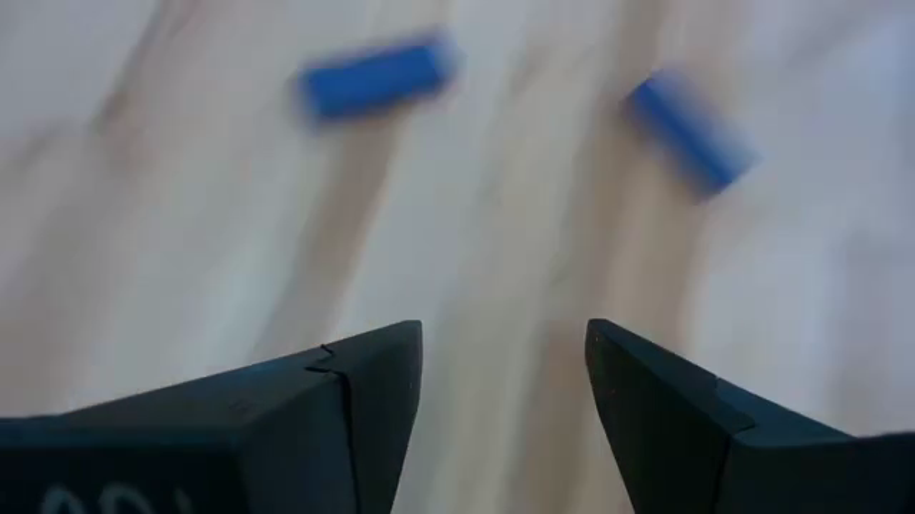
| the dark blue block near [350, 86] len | 71mm |
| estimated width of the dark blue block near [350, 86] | 26mm |
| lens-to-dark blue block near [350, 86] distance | 221mm |
